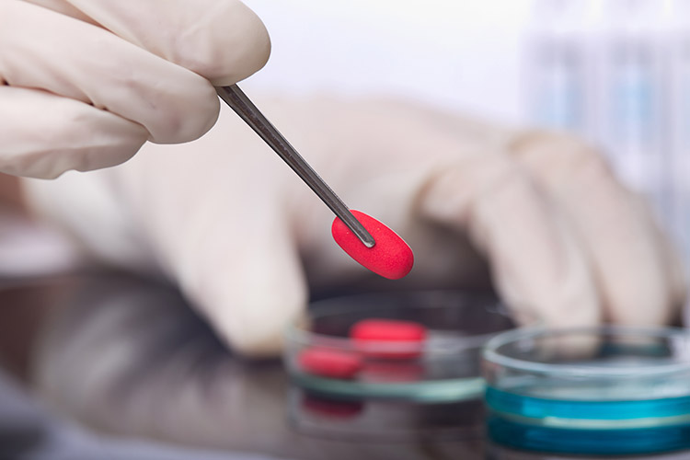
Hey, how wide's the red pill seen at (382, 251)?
about 0.009 m
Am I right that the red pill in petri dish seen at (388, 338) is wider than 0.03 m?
no
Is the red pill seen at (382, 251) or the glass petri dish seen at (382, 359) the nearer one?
the red pill
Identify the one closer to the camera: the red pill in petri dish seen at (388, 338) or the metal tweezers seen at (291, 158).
the metal tweezers
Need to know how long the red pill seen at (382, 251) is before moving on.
about 0.017 m
